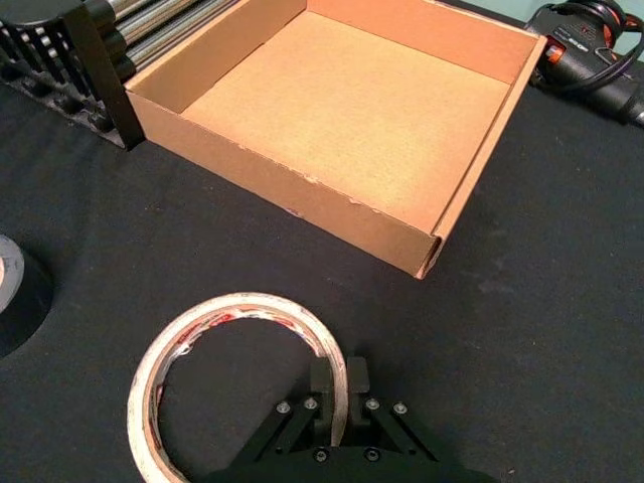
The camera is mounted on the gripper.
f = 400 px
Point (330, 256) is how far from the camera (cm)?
21.6 centimeters
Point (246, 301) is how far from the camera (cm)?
19.2 centimeters
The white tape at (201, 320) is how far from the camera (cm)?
18.8 centimeters
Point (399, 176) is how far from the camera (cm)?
24.6 centimeters
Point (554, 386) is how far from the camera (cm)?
18.2 centimeters
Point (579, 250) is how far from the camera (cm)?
22.3 centimeters
